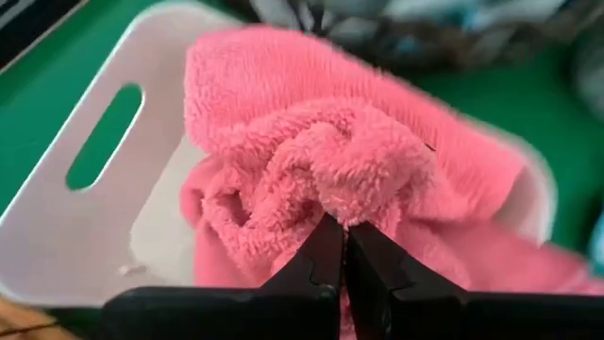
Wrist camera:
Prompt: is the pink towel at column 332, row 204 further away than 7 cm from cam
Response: yes

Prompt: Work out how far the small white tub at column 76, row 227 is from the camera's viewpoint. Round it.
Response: 14 cm

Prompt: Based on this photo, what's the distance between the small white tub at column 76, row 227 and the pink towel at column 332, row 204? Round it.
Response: 12 cm

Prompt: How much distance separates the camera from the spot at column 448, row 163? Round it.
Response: 12 cm

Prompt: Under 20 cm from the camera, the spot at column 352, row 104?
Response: yes

